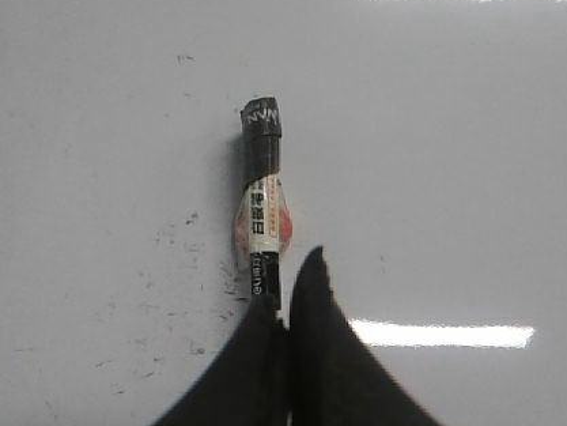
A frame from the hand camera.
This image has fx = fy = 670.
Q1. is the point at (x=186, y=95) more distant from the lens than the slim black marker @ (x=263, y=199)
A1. Yes.

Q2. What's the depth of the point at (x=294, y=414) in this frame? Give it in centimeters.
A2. 10.7 centimeters.

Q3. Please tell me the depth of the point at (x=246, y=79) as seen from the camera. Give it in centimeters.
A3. 37.2 centimeters.

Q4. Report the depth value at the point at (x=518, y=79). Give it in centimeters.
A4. 37.5 centimeters.

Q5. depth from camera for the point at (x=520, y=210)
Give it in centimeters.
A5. 35.9 centimeters.

